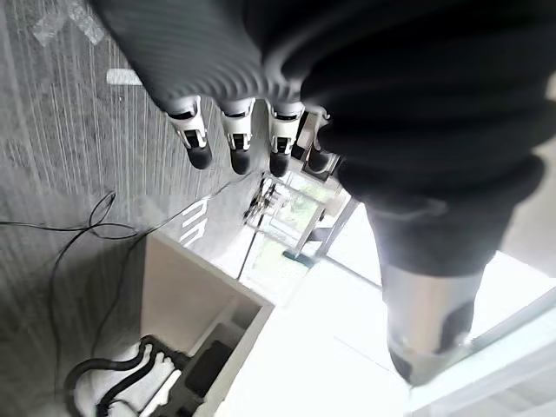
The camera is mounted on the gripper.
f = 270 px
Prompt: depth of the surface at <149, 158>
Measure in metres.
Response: It's about 1.097 metres away.

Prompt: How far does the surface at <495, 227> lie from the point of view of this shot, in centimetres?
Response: The camera is 6.4 centimetres from the surface at <495, 227>.

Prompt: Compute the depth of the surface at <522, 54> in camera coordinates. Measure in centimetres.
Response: The surface at <522, 54> sits about 4.4 centimetres away.

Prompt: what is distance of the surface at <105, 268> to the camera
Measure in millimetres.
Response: Roughly 1201 millimetres from the viewpoint.

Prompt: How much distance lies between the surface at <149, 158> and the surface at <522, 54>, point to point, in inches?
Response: Approximately 48.3 inches.

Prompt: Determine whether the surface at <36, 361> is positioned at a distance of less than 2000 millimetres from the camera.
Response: yes

